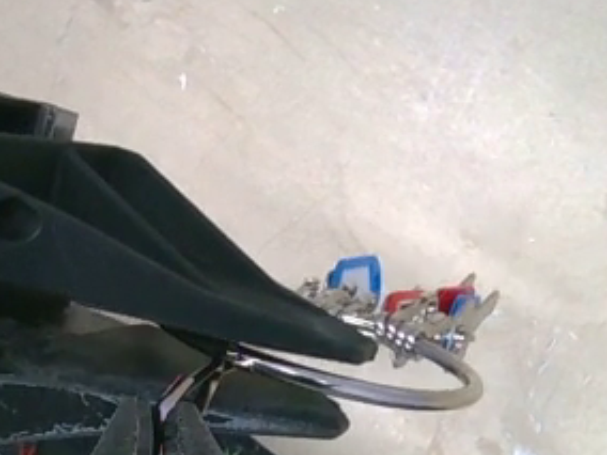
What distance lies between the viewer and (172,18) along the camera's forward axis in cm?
46.1

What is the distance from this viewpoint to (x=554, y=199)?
1.238 ft

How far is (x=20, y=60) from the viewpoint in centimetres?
50.9

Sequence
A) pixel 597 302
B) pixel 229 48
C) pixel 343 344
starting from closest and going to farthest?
pixel 343 344 < pixel 597 302 < pixel 229 48

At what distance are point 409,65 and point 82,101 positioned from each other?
0.634 feet

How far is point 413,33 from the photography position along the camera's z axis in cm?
40.5

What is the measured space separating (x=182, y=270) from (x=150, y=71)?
0.320 metres

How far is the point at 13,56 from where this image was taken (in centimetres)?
51.1

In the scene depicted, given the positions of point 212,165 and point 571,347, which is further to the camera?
point 212,165

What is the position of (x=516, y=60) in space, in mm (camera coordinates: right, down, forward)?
(88, -69, 386)

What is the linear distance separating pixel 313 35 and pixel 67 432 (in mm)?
302

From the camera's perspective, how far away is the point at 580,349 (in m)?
0.371

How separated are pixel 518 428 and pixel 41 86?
0.329 m

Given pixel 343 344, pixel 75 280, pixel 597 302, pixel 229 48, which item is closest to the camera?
pixel 75 280

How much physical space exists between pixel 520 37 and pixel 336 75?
8.4 cm

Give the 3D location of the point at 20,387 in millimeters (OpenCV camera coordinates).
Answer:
(-54, 30, 154)

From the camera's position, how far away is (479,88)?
1.287ft

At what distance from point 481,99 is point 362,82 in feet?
0.186

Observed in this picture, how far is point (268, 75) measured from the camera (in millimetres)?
436

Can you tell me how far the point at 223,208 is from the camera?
44.6 centimetres

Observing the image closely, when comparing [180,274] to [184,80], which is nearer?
[180,274]

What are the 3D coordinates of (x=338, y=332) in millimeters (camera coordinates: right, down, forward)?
(7, 22, 174)

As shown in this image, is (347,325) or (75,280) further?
(347,325)
